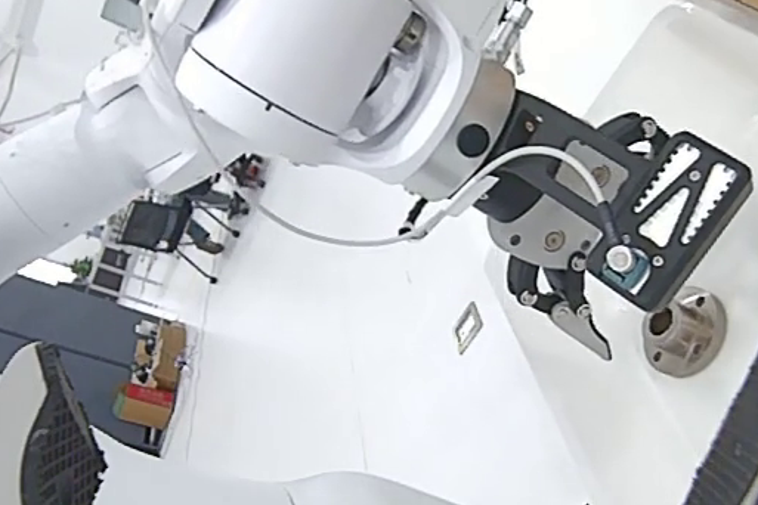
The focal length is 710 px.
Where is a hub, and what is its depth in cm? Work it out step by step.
Location: (684, 328)
Edge pixels: (647, 361), (724, 314)
Span in the image = √((724 − 647)² + (361 − 314)²) = 90 px
Actual span ≈ 5.3 cm
Depth = focal length × actual span / span in the image = 710 × 5.3 / 90 = 41.8 cm
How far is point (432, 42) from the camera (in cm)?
31.9
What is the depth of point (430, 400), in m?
2.277
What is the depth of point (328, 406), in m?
3.017
